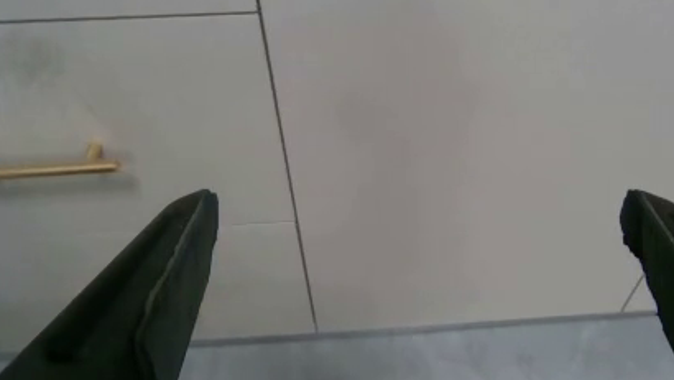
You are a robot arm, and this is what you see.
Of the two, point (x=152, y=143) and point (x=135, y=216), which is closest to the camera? point (x=152, y=143)
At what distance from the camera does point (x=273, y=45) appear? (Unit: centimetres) about 37.9 centimeters
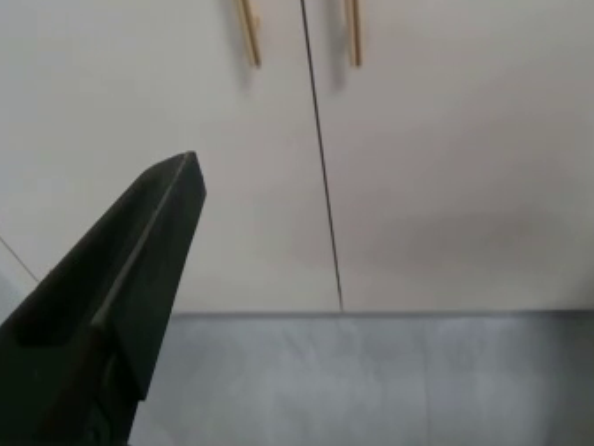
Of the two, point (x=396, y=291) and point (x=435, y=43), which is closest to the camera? point (x=435, y=43)
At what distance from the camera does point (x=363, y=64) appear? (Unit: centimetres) about 45.3 centimeters
